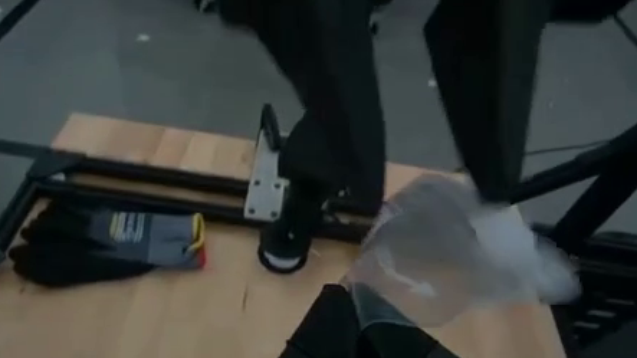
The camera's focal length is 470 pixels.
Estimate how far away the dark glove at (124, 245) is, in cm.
56.1
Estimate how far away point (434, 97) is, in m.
2.406
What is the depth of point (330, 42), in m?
0.103
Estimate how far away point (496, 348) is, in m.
0.588
